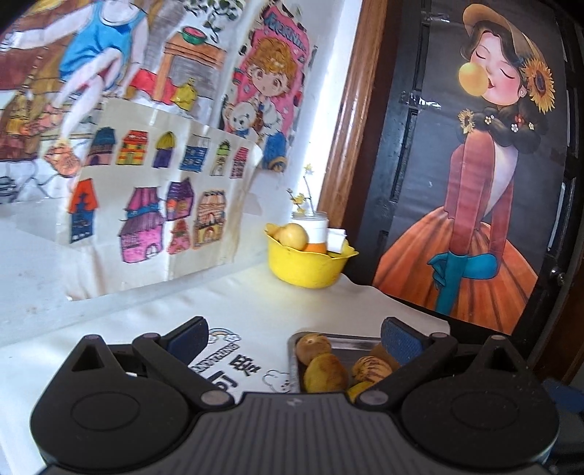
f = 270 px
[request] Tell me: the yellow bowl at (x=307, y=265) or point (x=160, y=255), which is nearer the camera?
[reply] point (x=160, y=255)
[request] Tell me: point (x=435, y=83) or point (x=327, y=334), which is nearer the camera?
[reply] point (x=327, y=334)
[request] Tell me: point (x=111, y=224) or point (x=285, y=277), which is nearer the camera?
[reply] point (x=111, y=224)
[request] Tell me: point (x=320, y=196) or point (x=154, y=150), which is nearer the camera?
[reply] point (x=154, y=150)
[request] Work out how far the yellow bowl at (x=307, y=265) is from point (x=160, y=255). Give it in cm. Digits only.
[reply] 28.4
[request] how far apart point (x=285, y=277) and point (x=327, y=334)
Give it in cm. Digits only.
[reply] 19.4
